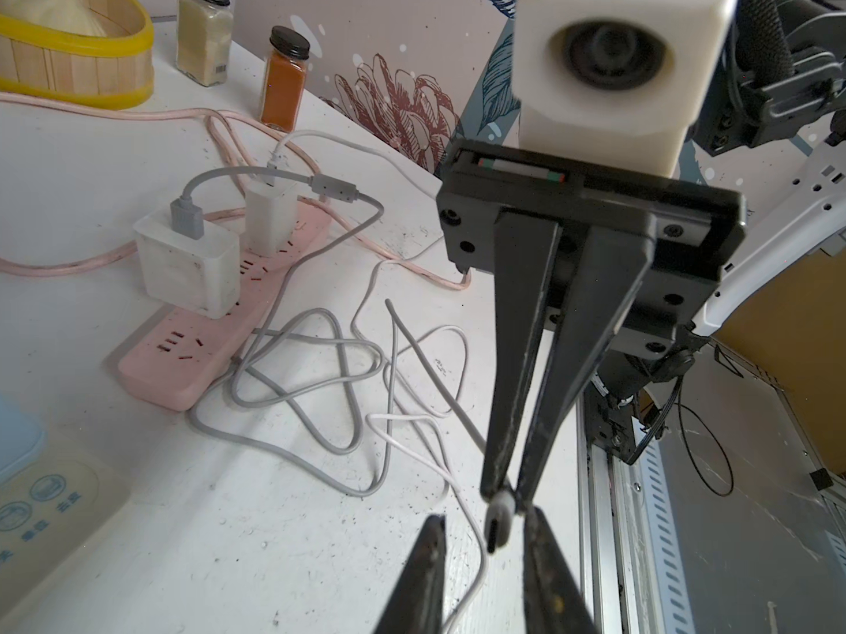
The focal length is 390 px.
How far in front of the end effector tip, along its axis, is the pink power strip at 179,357 in m? -> 0.156 m
How far apart are the jaw tips and the white charger block at 191,268 in m? -> 0.263 m
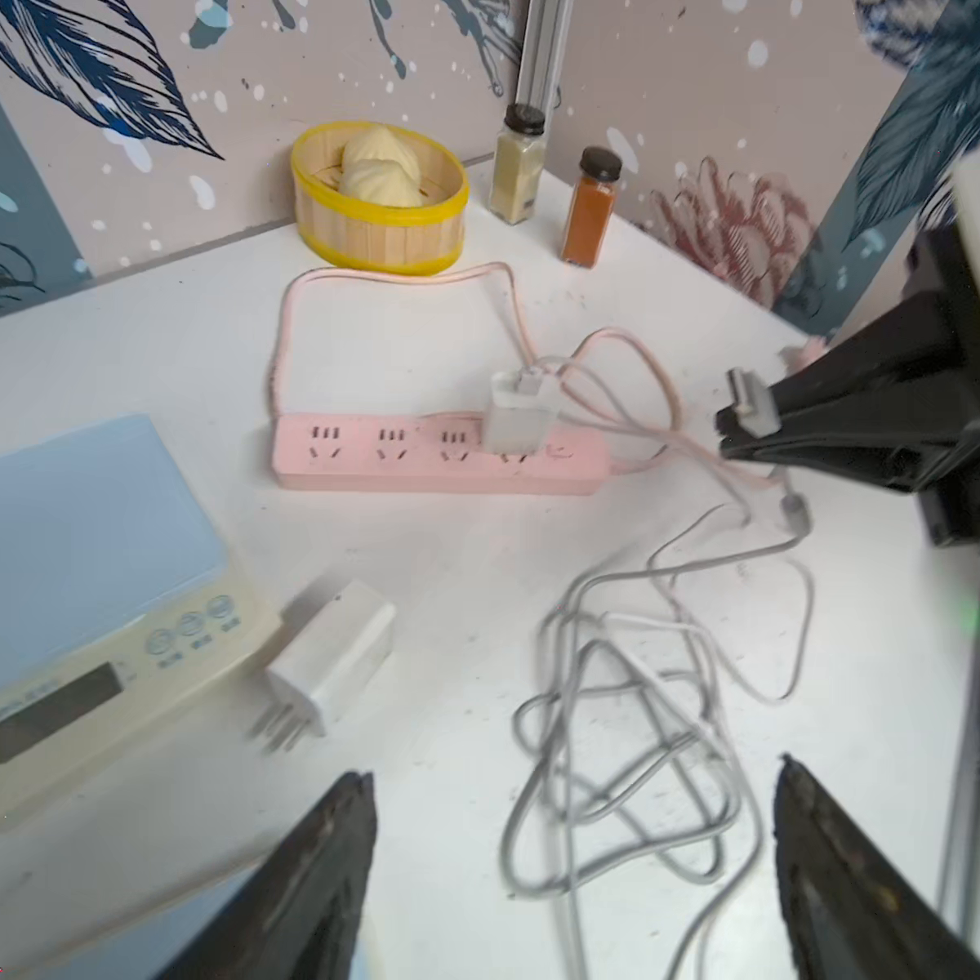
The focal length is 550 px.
How far in front of the end effector tip, along its axis, is the white charger block at 319,675 in m? -> 0.128 m
How far apart are the jaw tips and the white adapter at 527,393 in m? -> 0.274 m
